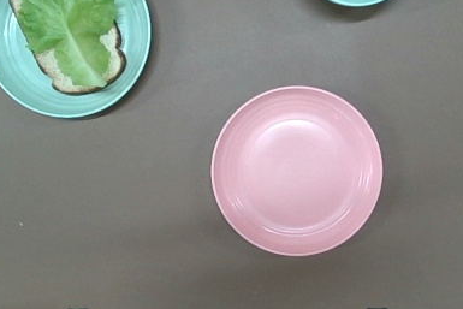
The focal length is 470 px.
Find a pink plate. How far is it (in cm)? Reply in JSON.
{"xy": [296, 156], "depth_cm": 55.9}
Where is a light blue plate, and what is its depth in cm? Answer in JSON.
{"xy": [16, 71], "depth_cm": 54.8}
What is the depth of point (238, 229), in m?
0.545
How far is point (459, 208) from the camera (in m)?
0.564
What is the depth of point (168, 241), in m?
0.575
